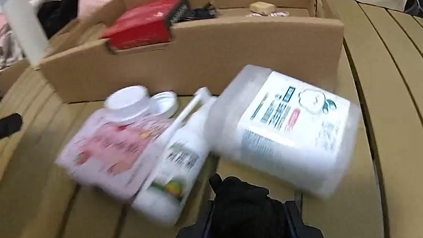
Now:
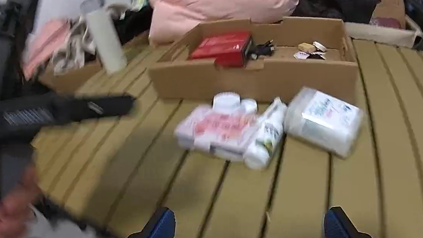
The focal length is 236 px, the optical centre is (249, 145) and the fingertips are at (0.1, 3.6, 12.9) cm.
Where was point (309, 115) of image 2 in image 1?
[253, 124]
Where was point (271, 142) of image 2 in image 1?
[181, 179]
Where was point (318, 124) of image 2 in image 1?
[272, 142]
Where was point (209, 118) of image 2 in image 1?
[101, 132]
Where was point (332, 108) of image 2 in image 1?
[299, 107]
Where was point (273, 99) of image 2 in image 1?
[197, 91]
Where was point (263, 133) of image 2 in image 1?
[166, 163]
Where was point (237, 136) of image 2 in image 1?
[130, 167]
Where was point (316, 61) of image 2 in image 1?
[272, 20]
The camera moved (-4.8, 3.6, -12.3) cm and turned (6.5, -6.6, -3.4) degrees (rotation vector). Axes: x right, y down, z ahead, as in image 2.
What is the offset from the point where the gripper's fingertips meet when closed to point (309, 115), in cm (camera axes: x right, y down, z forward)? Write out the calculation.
Same point in image 1: (253, 124)
Lens distortion: small
With the camera's turn undone = (253, 124) rotated by (-6.5, 6.6, 3.4) degrees = (281, 152)
Disparity in y = 152 − 115 = 37 px
Pixels from centre = 152 − 145 = 7 px
Depth = (focal length × move down − pixels from centre × move ahead) / disparity = (236 × 3.6 − 7 × (-12.3)) / 37 = (849.6 − (-86.1)) / 37 = 935.7 / 37 = 25.3 cm
Right of the camera = (x − centre x) × depth / focal length = (309 − 249) × 25.3 / 236 = 6.4 cm
Down from the camera = (y − centre y) × depth / focal length = (115 − 145) × 25.3 / 236 = -3.2 cm
From the fingertips = (right, down, depth) − fingertips = (6.4, -3.2, 25.3) − (0.1, 3.6, 12.9) = (6.3, -6.8, 12.4) cm
Would closing now pinch that exact spot? no
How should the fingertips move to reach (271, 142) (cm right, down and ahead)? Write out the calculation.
Same point in image 1: (181, 179)
Lens distortion: small
With the camera's turn undone = (181, 179) rotated by (-6.5, 6.6, 3.4) degrees = (206, 202)
Disparity in x = 206 − 271 = -65 px
Pixels from centre = 206 − 249 = -43 px
Depth = (focal length × move right − pixels from centre × move ahead) / disparity = (236 × (-4.8) − (-43) × (-12.3)) / (-65) = (-1132.8 − 528.9) / (-65) = -1661.7 / (-65) = 25.6 cm
Right of the camera = (x − centre x) × depth / focal length = (271 − 249) × 25.6 / 236 = 2.4 cm
Down from the camera = (y − centre y) × depth / focal length = (142 − 145) × 25.6 / 236 = -0.3 cm
From the fingertips = (right, down, depth) − fingertips = (2.4, -0.3, 25.6) − (0.1, 3.6, 12.9) = (2.3, -3.9, 12.7) cm
Would closing now pinch that exact spot? no
